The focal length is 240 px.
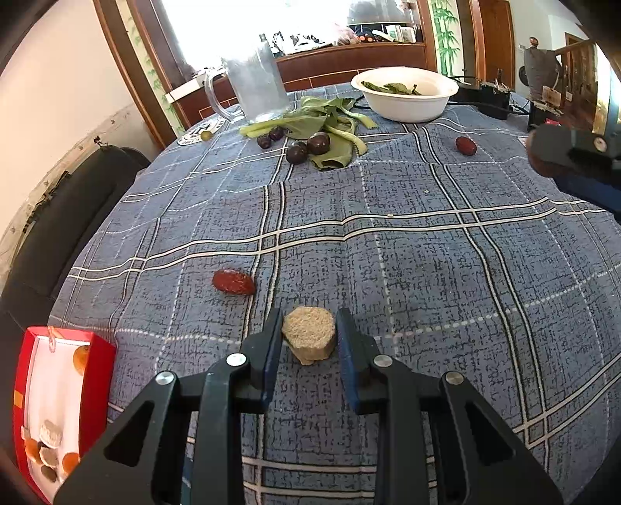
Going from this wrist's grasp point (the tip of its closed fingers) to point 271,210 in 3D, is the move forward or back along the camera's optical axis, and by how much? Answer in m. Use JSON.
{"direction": "forward", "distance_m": 0.068}

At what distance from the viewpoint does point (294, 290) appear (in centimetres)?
14.5

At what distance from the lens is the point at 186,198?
258mm

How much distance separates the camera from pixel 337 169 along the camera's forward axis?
20.7 cm

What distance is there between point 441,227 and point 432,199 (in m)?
0.030

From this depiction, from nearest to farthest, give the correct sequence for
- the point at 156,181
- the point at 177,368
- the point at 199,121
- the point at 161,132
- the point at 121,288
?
the point at 177,368, the point at 121,288, the point at 156,181, the point at 199,121, the point at 161,132

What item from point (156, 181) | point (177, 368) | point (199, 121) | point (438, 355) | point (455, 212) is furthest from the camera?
point (199, 121)

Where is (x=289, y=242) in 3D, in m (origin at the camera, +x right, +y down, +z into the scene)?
(-0.013, -0.009, 0.170)

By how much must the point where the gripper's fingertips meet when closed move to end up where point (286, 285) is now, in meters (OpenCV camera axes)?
(-0.013, -0.016, 0.018)

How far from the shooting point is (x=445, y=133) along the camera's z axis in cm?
21.7

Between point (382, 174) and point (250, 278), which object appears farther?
point (382, 174)

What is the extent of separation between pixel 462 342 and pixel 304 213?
0.144m

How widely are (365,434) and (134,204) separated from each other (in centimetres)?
41.5

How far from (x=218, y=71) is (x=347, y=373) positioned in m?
0.403

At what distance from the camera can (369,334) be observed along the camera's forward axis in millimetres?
118

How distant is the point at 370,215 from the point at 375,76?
0.891 ft

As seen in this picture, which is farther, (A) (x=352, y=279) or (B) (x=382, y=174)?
(B) (x=382, y=174)

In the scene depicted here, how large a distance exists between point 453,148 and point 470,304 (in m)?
0.182

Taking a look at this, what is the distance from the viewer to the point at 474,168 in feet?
0.585

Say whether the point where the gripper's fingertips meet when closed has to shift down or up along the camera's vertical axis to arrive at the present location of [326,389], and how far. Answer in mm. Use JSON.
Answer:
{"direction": "down", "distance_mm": 31}

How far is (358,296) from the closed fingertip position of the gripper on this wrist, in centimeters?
3.1

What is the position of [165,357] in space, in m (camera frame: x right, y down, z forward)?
(-0.098, 0.070, 0.133)

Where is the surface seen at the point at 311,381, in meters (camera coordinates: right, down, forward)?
(0.002, 0.063, 0.109)

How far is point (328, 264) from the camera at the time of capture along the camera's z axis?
0.494 ft

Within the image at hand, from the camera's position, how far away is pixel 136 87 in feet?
2.651

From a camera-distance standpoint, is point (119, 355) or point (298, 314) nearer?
point (298, 314)

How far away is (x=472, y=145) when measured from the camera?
0.605ft
